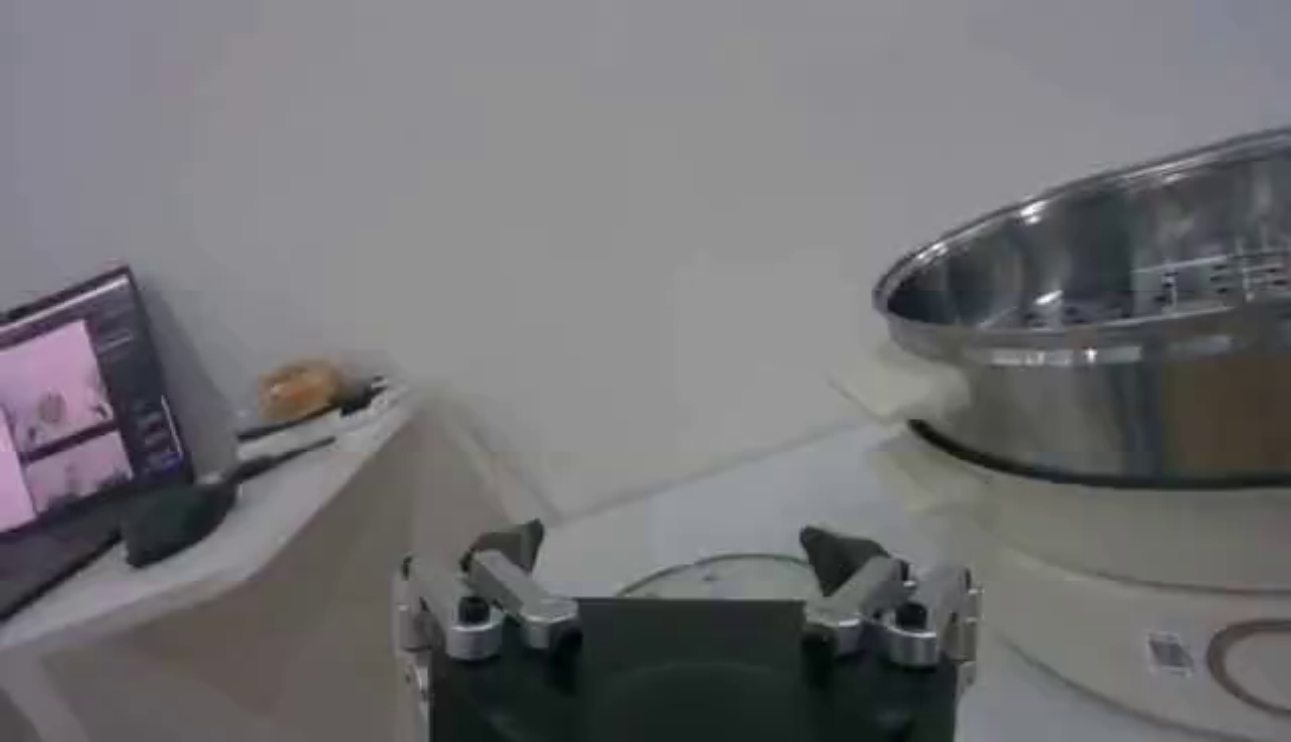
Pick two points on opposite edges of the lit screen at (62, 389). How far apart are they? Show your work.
True span ≈ 22.6 cm
Edge pixels: (37, 303), (94, 495)
Apparent span = √((94 − 37)² + (495 − 303)²) = 200 px
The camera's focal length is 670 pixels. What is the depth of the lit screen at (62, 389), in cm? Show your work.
Depth = focal length × true span / apparent span = 670 × 22.6 / 200 = 75.7 cm
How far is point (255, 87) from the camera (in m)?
0.69
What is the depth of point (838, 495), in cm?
63.3
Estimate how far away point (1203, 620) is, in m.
0.29
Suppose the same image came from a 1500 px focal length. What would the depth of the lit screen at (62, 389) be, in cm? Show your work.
Depth = focal length × true span / apparent span = 1500 × 22.6 / 200 = 169.5 cm
